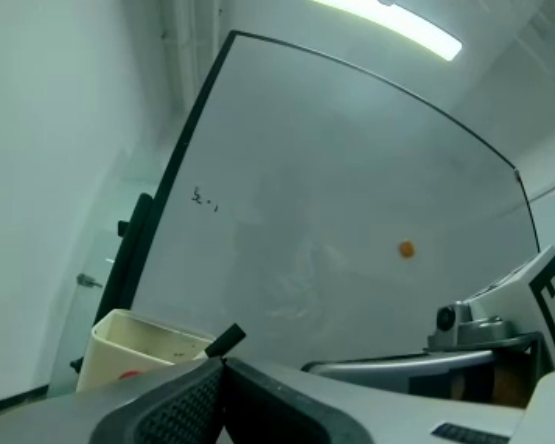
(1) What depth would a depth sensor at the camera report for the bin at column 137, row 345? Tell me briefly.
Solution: The bin at column 137, row 345 sits about 7.8 in away.
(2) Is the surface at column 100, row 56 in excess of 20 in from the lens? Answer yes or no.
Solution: Yes.
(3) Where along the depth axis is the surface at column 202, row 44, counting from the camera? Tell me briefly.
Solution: Looks like 88.3 in.
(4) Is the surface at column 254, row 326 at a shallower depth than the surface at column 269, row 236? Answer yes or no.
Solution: Yes.
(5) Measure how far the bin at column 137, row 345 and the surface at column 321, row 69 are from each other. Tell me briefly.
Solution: ~29.2 in
